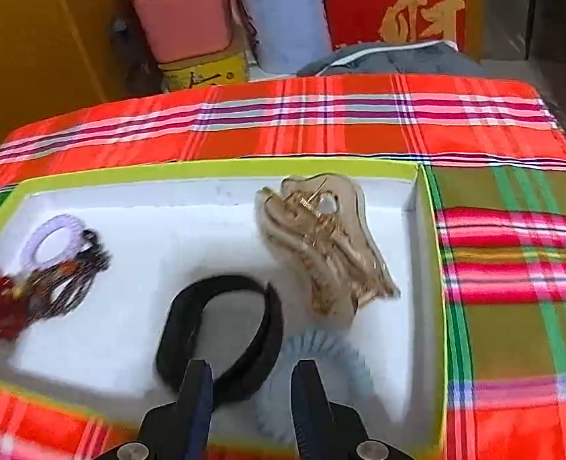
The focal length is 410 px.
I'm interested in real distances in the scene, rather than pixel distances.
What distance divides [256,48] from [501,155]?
830mm

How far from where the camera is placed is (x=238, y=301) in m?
0.207

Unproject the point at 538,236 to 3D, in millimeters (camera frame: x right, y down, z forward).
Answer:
(152, 0, 211)

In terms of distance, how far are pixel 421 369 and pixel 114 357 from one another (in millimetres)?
150

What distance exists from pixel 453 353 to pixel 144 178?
8.15 inches

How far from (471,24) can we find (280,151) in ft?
3.491

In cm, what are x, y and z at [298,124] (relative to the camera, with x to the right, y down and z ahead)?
(1.3, -8.2, 31.5)

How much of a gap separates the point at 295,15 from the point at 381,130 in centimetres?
71.1

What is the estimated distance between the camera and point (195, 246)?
23.8 cm

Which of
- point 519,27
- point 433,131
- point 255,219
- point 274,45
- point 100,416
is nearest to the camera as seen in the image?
point 100,416

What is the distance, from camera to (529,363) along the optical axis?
162mm

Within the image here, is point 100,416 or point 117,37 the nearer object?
point 100,416

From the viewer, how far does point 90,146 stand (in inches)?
13.64

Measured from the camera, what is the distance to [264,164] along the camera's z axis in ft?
0.774

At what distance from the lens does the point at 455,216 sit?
0.230 m

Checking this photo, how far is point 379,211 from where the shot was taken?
23.4cm

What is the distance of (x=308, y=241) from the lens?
173 millimetres

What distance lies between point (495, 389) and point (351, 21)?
3.288 feet

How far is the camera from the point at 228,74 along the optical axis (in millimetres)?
905

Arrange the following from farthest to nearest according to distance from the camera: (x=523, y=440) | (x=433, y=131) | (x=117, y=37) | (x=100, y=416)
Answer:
(x=117, y=37)
(x=433, y=131)
(x=100, y=416)
(x=523, y=440)

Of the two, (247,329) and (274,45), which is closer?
(247,329)

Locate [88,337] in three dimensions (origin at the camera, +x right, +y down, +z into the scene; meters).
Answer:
(-0.105, 0.057, 0.202)

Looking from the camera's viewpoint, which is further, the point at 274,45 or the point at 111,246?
the point at 274,45
